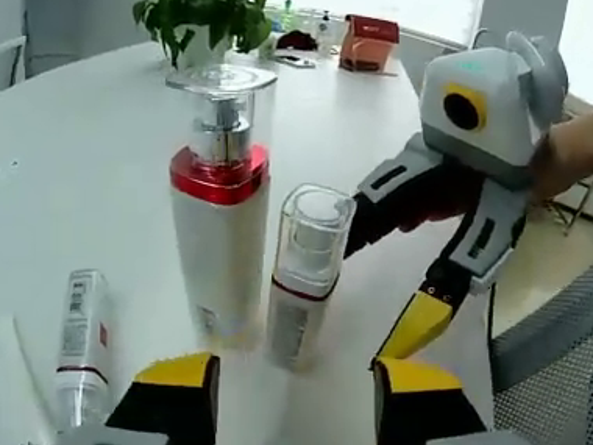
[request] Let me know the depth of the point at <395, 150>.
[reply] Approximately 50.6 cm
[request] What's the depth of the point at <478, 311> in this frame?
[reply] Approximately 25.3 cm
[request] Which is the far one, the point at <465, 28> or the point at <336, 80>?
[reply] The point at <465, 28>
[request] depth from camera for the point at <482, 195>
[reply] Approximately 17.1 cm
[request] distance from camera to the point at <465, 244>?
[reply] Approximately 16.2 cm
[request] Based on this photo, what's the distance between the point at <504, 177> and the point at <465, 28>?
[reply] Approximately 234.8 cm
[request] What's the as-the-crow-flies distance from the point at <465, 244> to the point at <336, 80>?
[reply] Approximately 81.3 cm
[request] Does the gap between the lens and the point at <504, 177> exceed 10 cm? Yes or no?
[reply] Yes
